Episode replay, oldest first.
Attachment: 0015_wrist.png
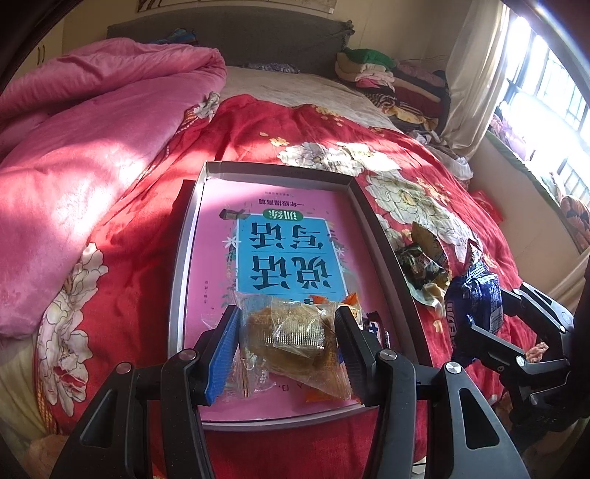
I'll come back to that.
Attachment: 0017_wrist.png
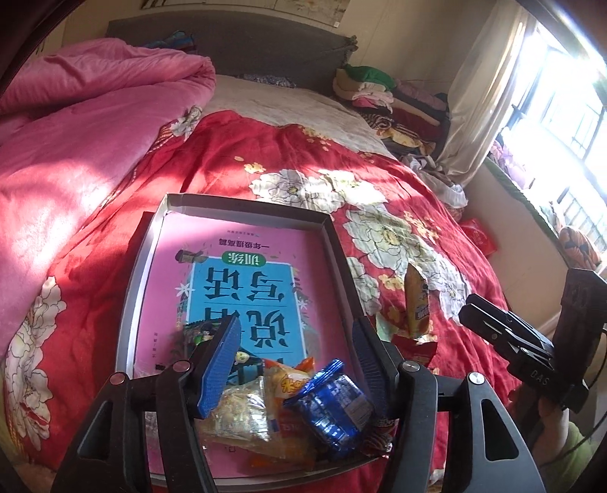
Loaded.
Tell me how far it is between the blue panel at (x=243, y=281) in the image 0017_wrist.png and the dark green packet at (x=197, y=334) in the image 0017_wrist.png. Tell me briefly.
Just about 8.6 cm.

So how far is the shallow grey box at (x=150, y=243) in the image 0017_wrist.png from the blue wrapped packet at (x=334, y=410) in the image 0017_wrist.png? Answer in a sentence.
My estimate is 23.8 cm.

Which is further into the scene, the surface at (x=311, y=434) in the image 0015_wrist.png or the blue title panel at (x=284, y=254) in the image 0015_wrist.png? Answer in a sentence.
The blue title panel at (x=284, y=254) in the image 0015_wrist.png is more distant.

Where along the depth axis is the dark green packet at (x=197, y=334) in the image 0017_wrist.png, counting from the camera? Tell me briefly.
Roughly 17.5 cm from the viewpoint.

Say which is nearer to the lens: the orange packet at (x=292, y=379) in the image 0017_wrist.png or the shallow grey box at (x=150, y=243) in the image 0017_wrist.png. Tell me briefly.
The orange packet.

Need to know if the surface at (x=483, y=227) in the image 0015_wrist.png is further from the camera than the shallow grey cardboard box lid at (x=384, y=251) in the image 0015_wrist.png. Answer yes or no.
yes

